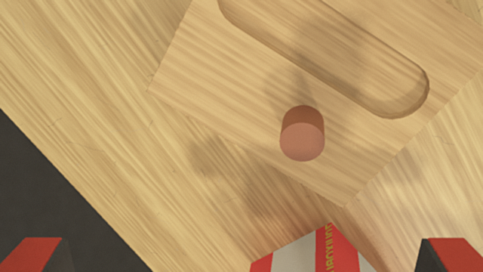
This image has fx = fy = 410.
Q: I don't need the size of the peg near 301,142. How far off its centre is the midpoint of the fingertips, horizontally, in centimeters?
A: roughly 3.3 cm
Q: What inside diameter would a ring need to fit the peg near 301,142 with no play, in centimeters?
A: roughly 2.4 cm
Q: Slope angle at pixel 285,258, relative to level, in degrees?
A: roughly 90°
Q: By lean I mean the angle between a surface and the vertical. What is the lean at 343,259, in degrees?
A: roughly 0°
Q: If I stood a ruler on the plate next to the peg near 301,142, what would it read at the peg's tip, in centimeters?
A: roughly 2.1 cm
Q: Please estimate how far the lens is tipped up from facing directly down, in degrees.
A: roughly 31°
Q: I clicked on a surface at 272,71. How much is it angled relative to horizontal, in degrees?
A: roughly 0°
